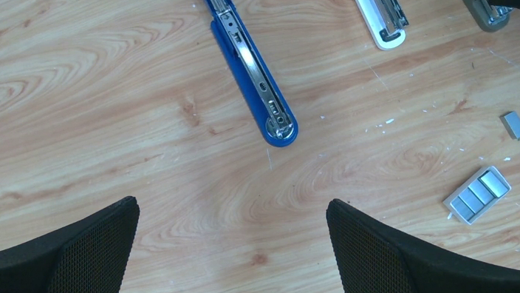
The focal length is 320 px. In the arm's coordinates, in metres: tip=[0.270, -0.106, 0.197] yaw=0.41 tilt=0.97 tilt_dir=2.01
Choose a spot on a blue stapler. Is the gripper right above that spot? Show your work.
Blue stapler: pixel (274, 118)
Going straight down, the gripper lands at: (241, 196)
Error right in the picture ≈ 0.031 m
Error up in the picture ≈ 0.077 m
Picture right, in the arm's axes = (cos(yaw), sin(yaw)) = (cos(0.41), sin(0.41)) = (0.917, 0.399)
Picture up, in the arm's axes = (-sin(yaw), cos(yaw)) = (-0.399, 0.917)
Move = error right × picture right + error up × picture up = 0.031 × (0.917, 0.399) + 0.077 × (-0.399, 0.917) = (-0.002, 0.083) m
Goal = tip + move = (0.270, -0.106) + (-0.002, 0.083) = (0.268, -0.023) m
Distance to move = √((-0.002)² + 0.083²) = 0.083 m
Lined up (within 0.02 m)? 0.083 ≥ 0.02, so no
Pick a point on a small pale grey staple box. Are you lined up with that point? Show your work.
Small pale grey staple box: pixel (482, 190)
Going straight down, the gripper lands at: (241, 196)
Error right in the picture ≈ 0.243 m
Error up in the picture ≈ 0.011 m
Picture right, in the arm's axes = (cos(yaw), sin(yaw)) = (cos(0.41), sin(0.41)) = (0.917, 0.399)
Picture up, in the arm's axes = (-sin(yaw), cos(yaw)) = (-0.399, 0.917)
Move = error right × picture right + error up × picture up = 0.243 × (0.917, 0.399) + 0.011 × (-0.399, 0.917) = (0.218, 0.107) m
Goal = tip + move = (0.270, -0.106) + (0.218, 0.107) = (0.488, 0.001) m
Distance to move = √(0.218² + 0.107²) = 0.243 m
Lined up (within 0.02 m)? 0.243 ≥ 0.02, so no
